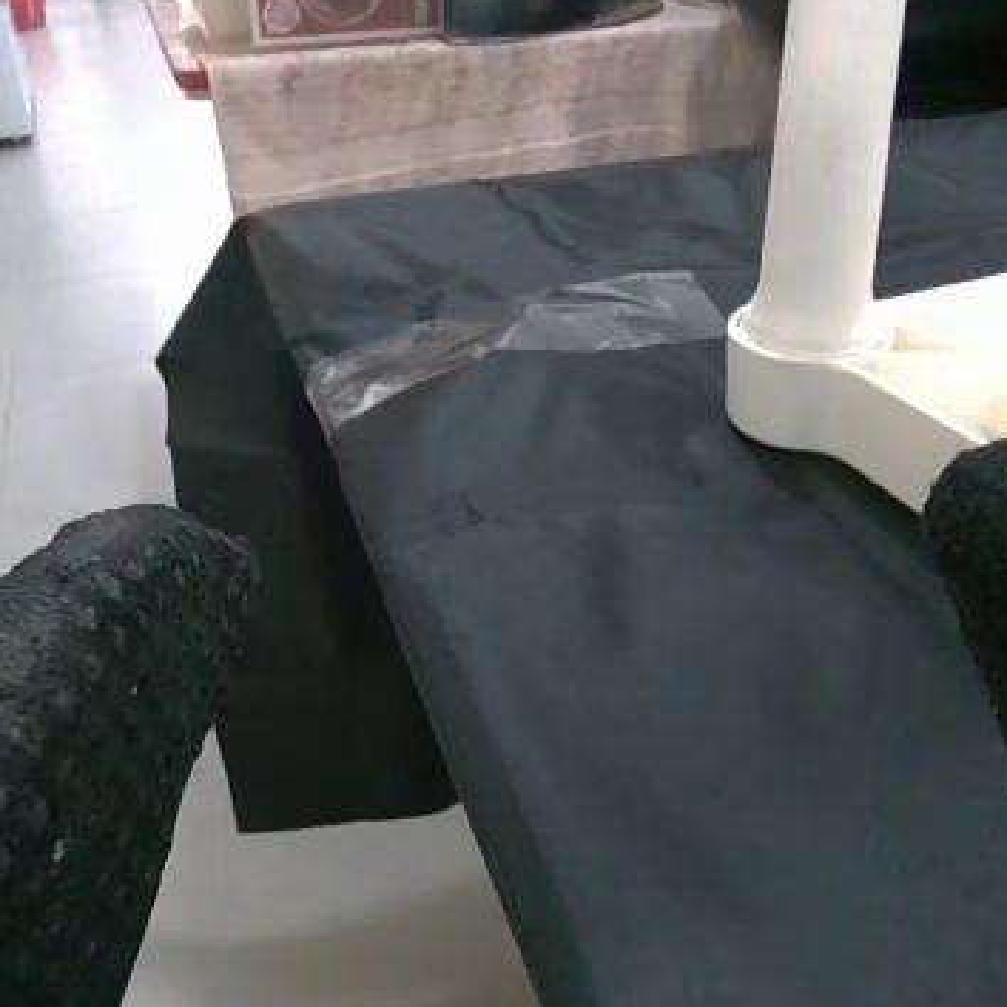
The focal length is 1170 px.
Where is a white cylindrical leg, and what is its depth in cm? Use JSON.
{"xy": [814, 300], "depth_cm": 38.3}
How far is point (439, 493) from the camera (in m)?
0.38
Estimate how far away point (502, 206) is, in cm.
62.8
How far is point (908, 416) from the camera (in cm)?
35.1
